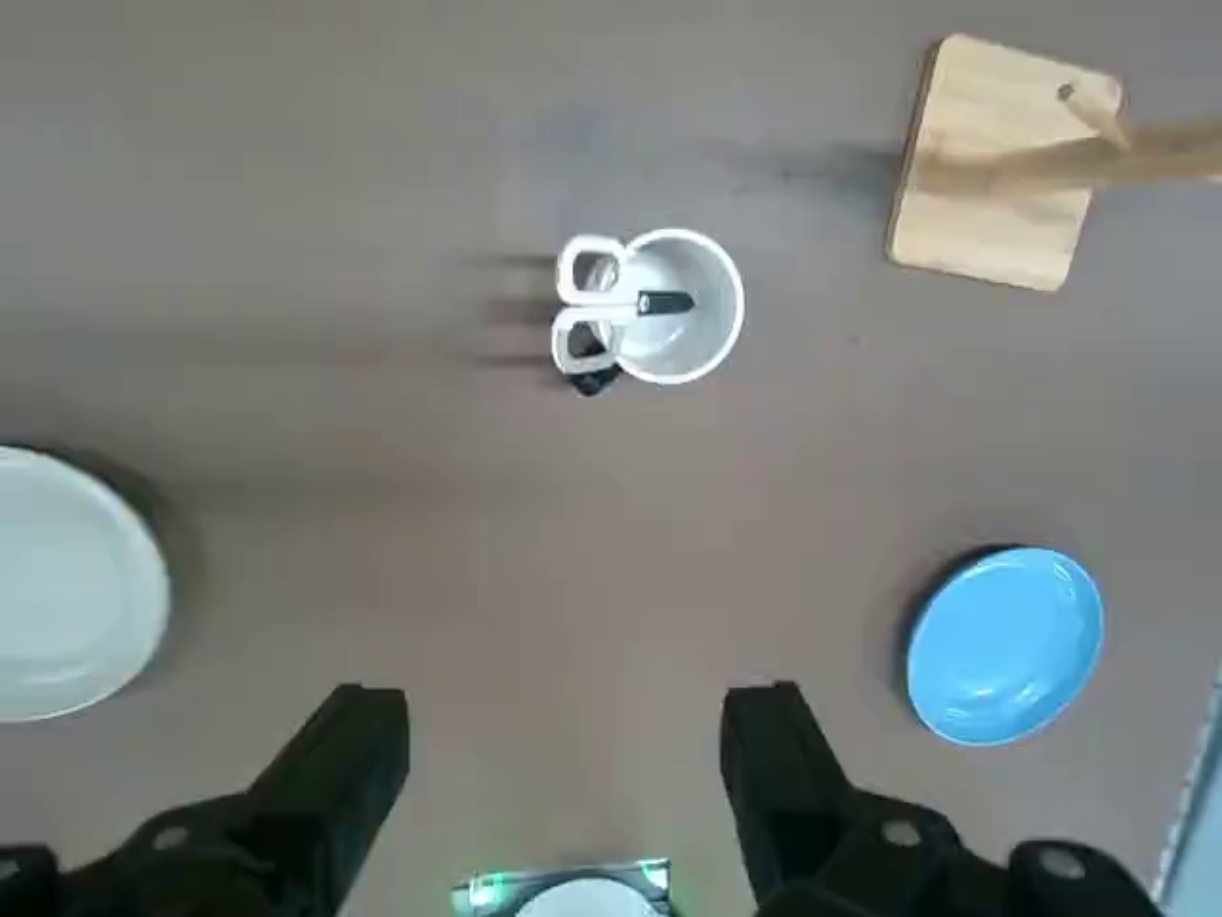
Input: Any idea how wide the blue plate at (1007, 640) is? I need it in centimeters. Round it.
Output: Approx. 20 centimeters.
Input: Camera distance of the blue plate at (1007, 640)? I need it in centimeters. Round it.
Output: Approx. 68 centimeters.
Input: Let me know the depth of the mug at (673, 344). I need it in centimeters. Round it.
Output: Approx. 54 centimeters.
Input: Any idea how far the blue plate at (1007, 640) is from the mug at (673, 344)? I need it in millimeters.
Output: Approx. 433 millimeters.
